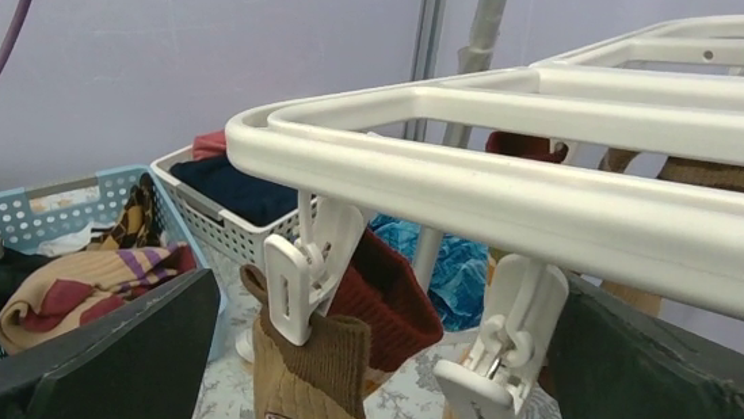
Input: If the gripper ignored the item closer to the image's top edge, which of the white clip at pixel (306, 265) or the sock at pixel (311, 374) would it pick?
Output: the sock
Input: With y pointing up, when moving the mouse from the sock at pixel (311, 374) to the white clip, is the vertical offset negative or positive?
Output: positive
